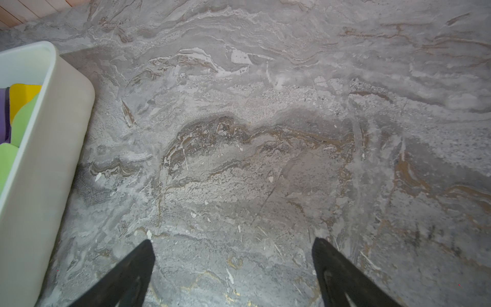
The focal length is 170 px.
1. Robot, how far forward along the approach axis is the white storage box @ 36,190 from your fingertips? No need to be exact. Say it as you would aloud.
Nine centimetres.
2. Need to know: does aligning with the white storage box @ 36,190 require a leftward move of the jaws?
Yes.
